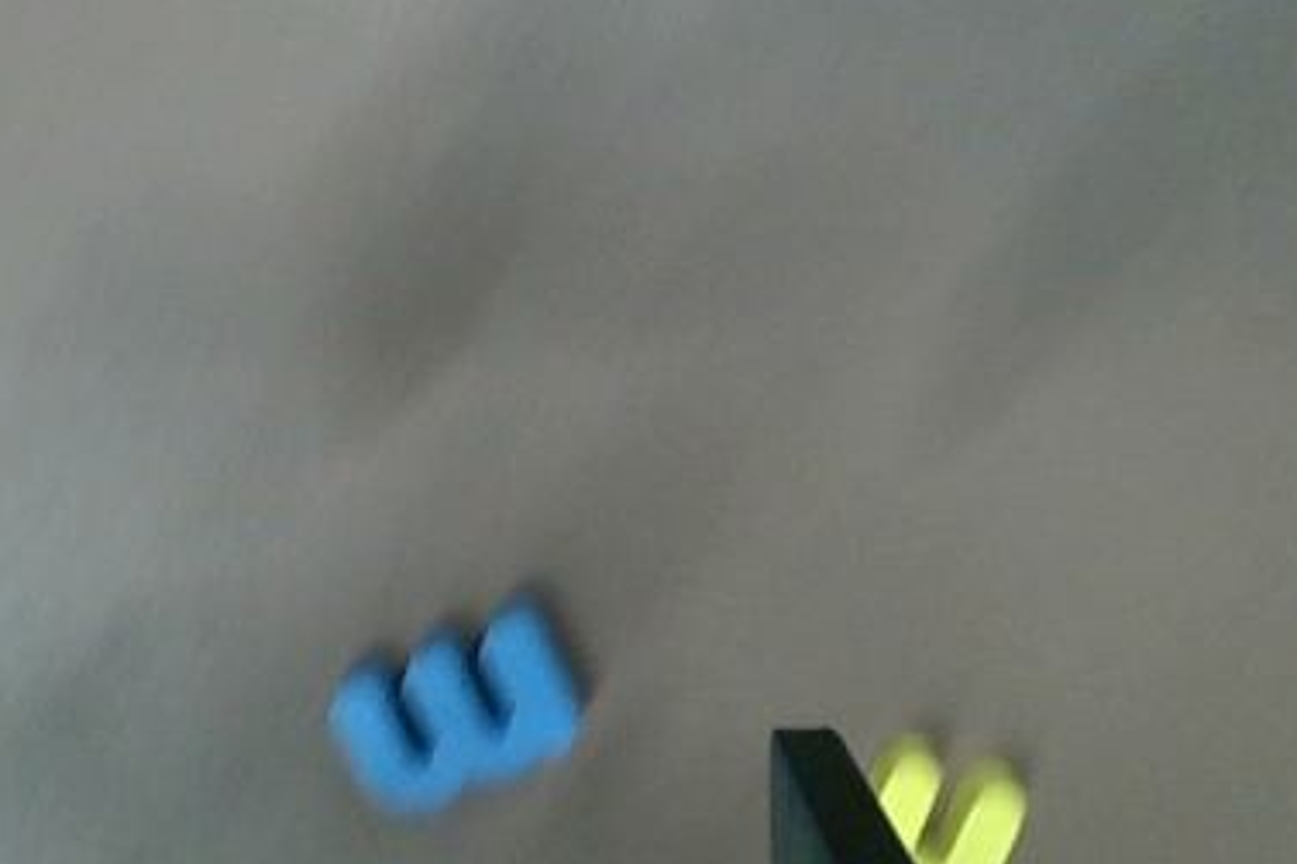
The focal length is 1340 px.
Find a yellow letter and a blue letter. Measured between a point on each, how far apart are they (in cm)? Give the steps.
Yellow letter: pixel (978, 827), depth ≈ 21.3 cm
Blue letter: pixel (452, 707), depth ≈ 21.5 cm
Difference across the image ≈ 8.7 cm
Depth difference = 21.5 - 21.3 = 0.2 cm
Distance = √(difference across the image² + depth difference²) = √(8.7² + 0.2²) = 8.7 cm
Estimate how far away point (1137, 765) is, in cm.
21.8
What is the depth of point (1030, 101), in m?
0.202
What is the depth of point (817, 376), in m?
0.210
